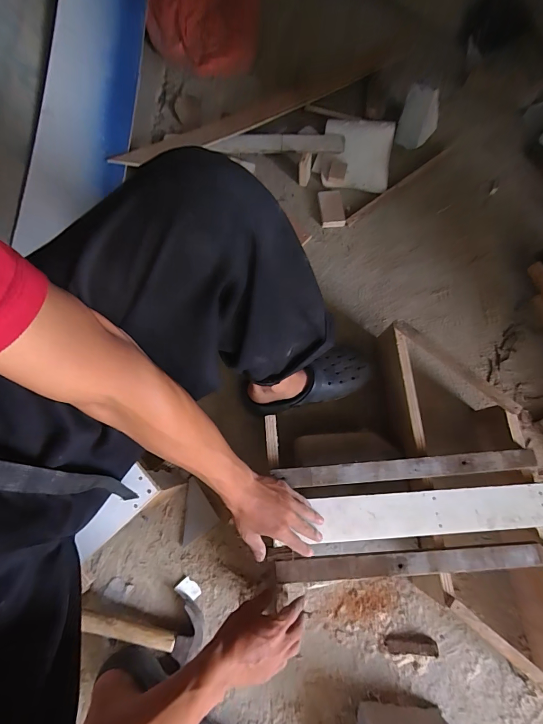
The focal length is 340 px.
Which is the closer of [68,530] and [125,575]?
[68,530]

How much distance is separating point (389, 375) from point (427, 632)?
465mm

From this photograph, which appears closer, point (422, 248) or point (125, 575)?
point (125, 575)

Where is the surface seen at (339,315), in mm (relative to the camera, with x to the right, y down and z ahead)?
(157, -107, 777)

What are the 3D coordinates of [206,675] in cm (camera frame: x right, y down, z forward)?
(-7.0, 33.9, 36.5)

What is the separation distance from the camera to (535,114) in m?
1.042

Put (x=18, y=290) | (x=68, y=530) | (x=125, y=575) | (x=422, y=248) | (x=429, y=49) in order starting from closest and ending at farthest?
(x=18, y=290)
(x=68, y=530)
(x=125, y=575)
(x=422, y=248)
(x=429, y=49)

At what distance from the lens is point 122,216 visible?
23.9cm

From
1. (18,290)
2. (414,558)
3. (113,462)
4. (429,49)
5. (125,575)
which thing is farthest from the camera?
(429,49)

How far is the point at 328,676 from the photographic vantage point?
585 millimetres

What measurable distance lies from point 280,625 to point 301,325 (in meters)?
0.391

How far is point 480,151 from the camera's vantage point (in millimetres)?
943

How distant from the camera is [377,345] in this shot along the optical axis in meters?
0.697

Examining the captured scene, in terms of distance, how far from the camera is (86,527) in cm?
41.9

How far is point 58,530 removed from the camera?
35.8 centimetres

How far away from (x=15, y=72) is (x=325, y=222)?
2.803 feet

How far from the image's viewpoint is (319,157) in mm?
901

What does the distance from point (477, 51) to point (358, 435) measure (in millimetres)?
1228

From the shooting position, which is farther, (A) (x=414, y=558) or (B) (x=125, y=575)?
(B) (x=125, y=575)

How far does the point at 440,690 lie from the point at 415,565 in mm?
269

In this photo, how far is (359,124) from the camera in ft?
2.996

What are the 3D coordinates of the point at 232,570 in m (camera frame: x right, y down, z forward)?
(-0.072, 0.387, 0.629)

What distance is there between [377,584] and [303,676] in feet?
0.648
